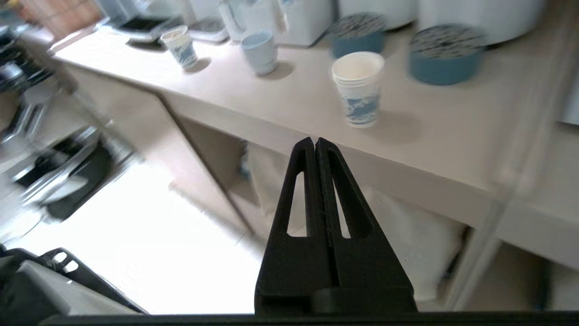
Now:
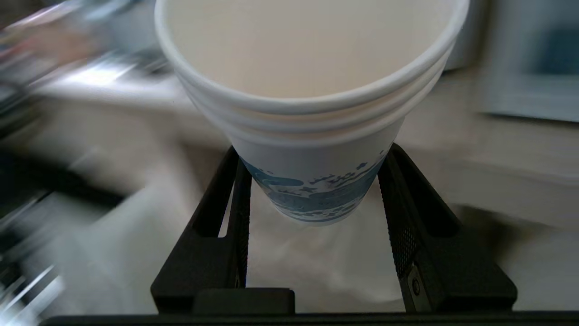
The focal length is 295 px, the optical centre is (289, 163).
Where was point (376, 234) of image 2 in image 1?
[411, 233]
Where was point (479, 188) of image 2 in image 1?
[551, 240]
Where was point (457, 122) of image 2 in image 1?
[530, 145]
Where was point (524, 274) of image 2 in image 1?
out of view
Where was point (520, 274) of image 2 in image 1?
out of view
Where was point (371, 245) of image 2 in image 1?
[404, 242]
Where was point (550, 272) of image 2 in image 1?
out of view
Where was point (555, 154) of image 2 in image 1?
out of view
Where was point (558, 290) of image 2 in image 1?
out of view
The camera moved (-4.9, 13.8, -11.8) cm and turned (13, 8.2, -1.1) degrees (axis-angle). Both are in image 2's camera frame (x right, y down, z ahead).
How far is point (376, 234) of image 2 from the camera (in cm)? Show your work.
Match in image 1: (411, 233)
Lens distortion: small
Corrected for the turn = (411, 233) rotated by (-13, -8.2, 1.1) degrees = (370, 306)
Disparity in y = 306 - 234 = 72 px
Pixels from centre = 306 - 163 = 143 px
Depth = (focal length * move down - pixels from centre * move ahead) / disparity = (295 * 13.8 - 143 * (-11.8)) / 72 = (4071 - (-1687.4)) / 72 = 5758.4 / 72 = 80.0 cm
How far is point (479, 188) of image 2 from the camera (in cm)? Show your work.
Match in image 1: (551, 240)
Lens distortion: small
Corrected for the turn = (551, 240) rotated by (-13, -8.2, 1.1) degrees = (500, 309)
Disparity in y = 309 - 188 = 121 px
Pixels from centre = 309 - 163 = 146 px
Depth = (focal length * move down - pixels from centre * move ahead) / disparity = (295 * 13.8 - 146 * (-11.8)) / 121 = (4071 - (-1722.8)) / 121 = 5793.8 / 121 = 47.9 cm
